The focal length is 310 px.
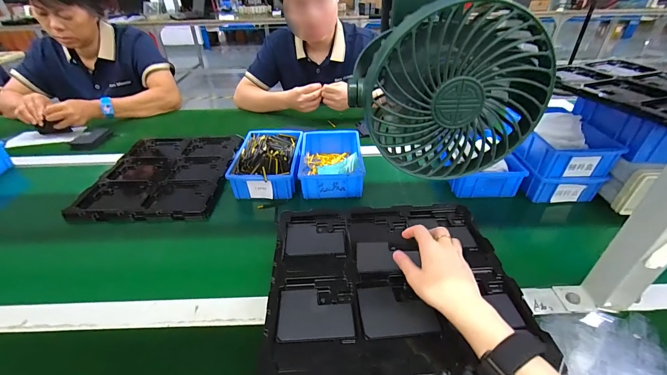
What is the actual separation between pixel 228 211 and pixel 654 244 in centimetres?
66.7

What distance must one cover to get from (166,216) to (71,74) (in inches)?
35.38

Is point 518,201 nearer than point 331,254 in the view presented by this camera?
No

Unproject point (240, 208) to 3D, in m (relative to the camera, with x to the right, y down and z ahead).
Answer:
(-0.198, 0.044, 0.659)

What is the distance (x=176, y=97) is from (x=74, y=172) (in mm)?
388

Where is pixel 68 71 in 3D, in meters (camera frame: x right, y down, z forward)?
(-0.934, -0.410, 1.083)

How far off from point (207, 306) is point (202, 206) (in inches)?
8.77

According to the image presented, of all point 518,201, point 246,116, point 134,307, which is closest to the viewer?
point 134,307

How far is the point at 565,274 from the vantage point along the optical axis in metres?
0.646

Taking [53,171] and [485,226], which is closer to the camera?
[485,226]

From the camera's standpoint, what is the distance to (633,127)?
0.552 meters

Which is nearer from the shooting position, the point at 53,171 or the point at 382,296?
the point at 382,296

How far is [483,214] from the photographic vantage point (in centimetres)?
66.6

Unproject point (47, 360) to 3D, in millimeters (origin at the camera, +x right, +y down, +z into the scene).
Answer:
(-417, 253, 450)

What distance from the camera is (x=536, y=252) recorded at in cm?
67.0

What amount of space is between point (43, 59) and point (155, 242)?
86.8 centimetres

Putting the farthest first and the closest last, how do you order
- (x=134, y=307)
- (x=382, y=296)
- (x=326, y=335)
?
(x=134, y=307)
(x=382, y=296)
(x=326, y=335)

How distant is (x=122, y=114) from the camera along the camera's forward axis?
3.220 feet

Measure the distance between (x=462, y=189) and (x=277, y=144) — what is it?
0.417 metres

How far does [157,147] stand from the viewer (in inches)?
32.34

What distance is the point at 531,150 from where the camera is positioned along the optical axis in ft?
2.035

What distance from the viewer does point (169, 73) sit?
1089mm

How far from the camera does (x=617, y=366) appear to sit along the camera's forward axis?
1.213ft
